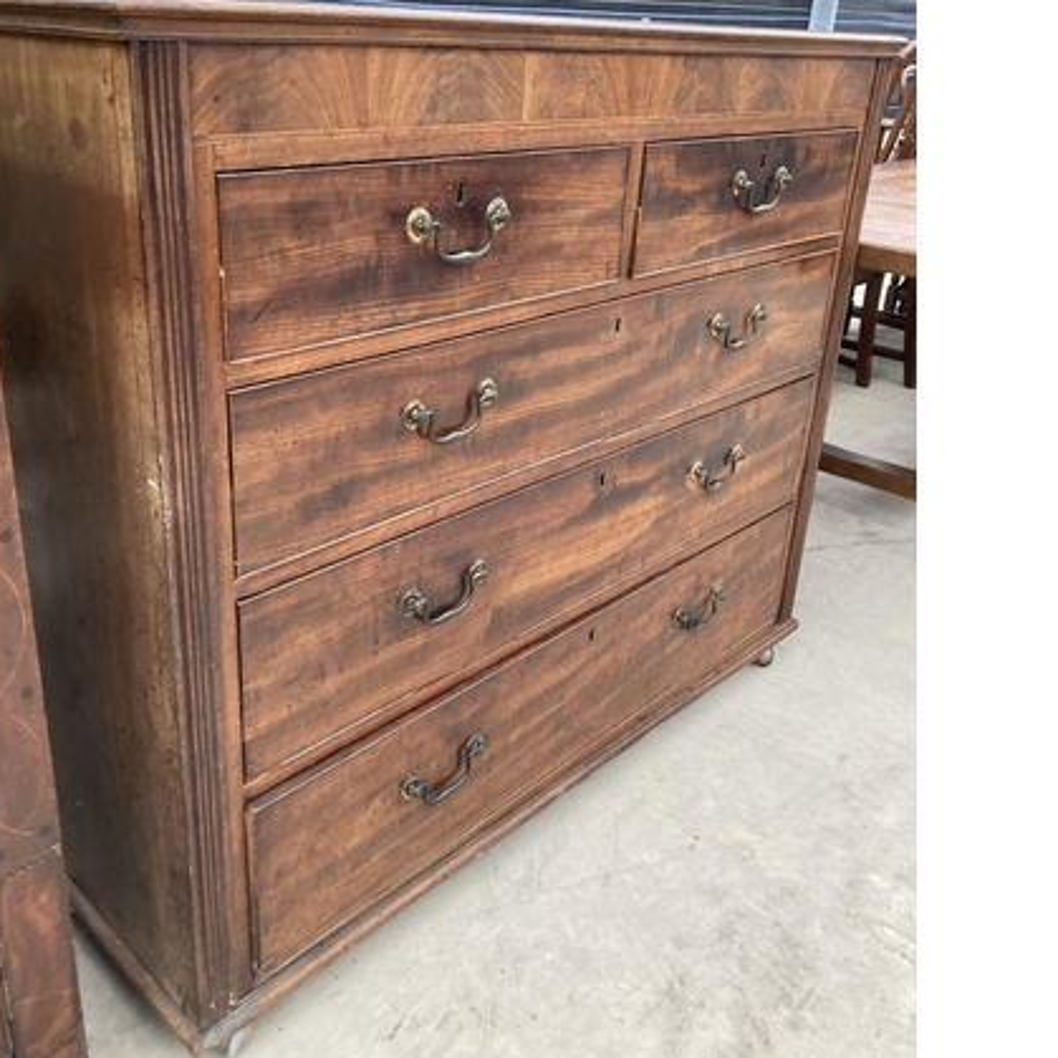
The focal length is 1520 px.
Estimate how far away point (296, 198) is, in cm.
170.9
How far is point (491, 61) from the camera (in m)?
1.81
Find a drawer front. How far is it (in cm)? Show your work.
Pixel: (529, 420)
Edge pixels: (236, 491), (826, 294)
Span in the image = √((826 - 236)² + (491 - 294)²) = 622 px
True span ≈ 80.3 cm
Distance from the camera = focal length × true span / span in the image = 1520 × 80.3 / 622 = 196.2 cm
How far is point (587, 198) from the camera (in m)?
1.96
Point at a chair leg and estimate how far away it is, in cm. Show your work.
Pixel: (867, 332)
Edge pixels: (859, 387), (874, 276)
Span in the image = √((874 - 859)² + (387 - 276)²) = 112 px
True span ≈ 28.9 cm
Distance from the camera = focal length × true span / span in the image = 1520 × 28.9 / 112 = 392.2 cm
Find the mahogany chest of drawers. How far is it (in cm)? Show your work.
Pixel: (390, 430)
Edge pixels: (132, 975), (579, 29)
Span in the image = √((579 - 132)² + (975 - 29)²) = 1046 px
True span ≈ 131.0 cm
Distance from the camera = focal length × true span / span in the image = 1520 × 131.0 / 1046 = 190.4 cm
